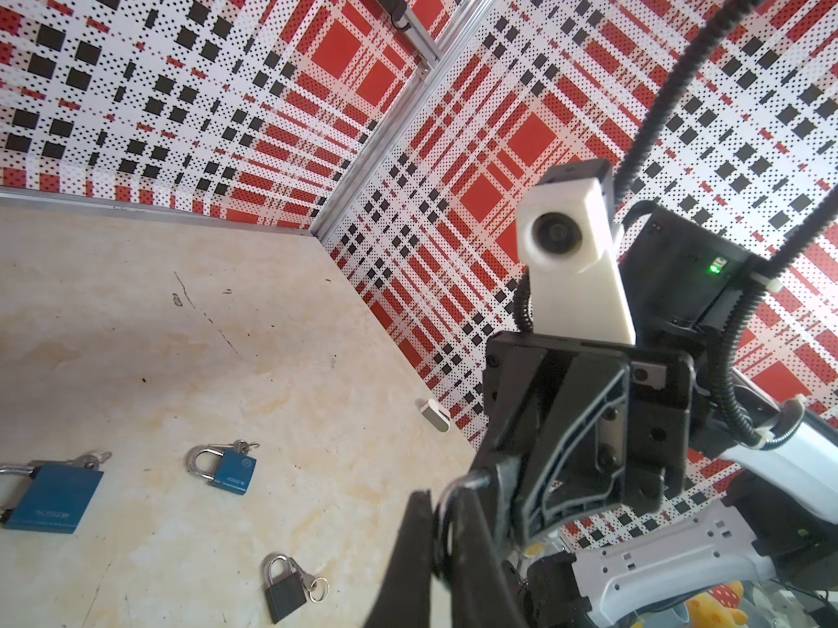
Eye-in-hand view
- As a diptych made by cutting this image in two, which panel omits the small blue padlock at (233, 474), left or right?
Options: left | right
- right
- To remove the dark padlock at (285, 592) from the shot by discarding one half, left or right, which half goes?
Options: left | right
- left
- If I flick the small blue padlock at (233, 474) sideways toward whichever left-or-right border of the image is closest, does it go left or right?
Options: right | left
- left
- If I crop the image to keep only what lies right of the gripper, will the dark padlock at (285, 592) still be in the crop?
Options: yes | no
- no
